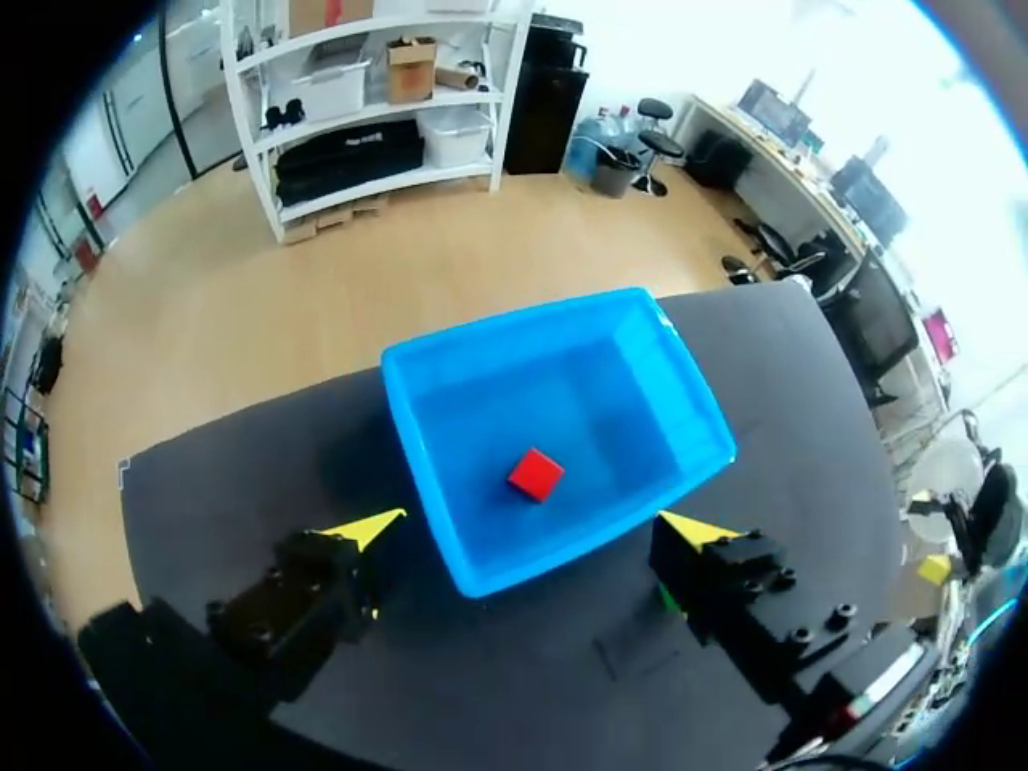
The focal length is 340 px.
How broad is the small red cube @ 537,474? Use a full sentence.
The true width of the small red cube @ 537,474 is 3cm.
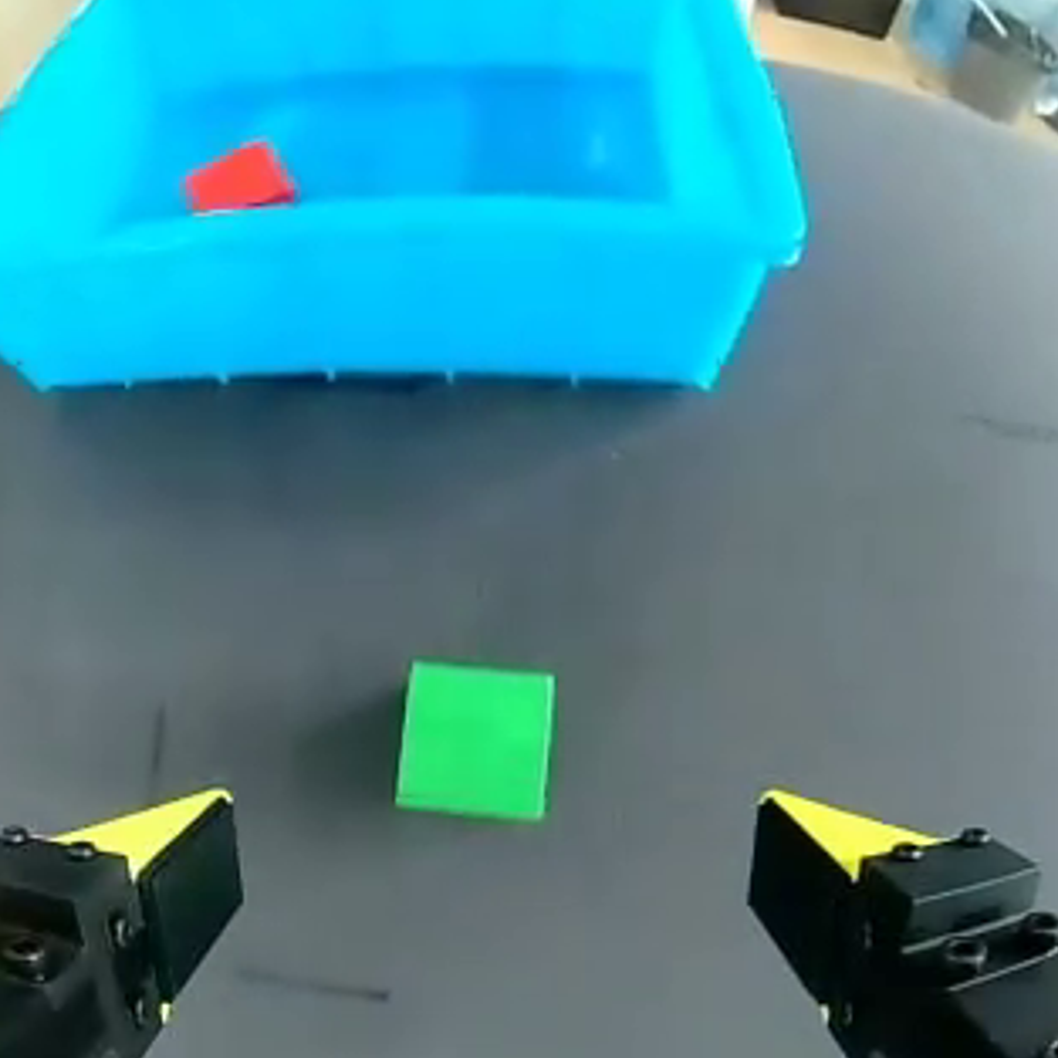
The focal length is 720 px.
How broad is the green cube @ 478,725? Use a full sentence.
The true width of the green cube @ 478,725 is 3cm.
